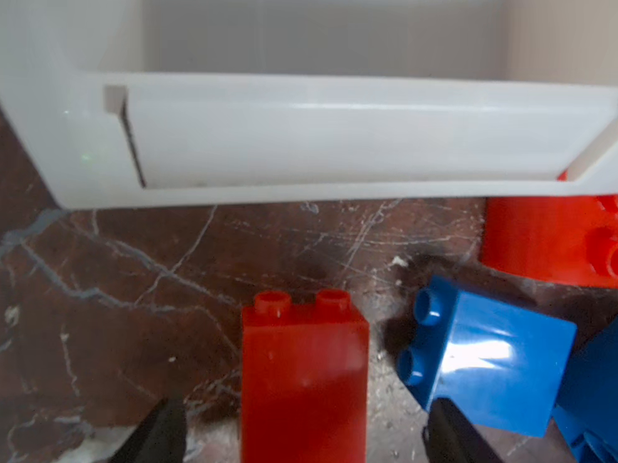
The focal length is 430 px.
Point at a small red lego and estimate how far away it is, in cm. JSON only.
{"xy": [304, 368], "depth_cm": 10.4}
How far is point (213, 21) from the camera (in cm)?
10.7
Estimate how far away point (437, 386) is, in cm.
11.1
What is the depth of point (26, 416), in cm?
10.7
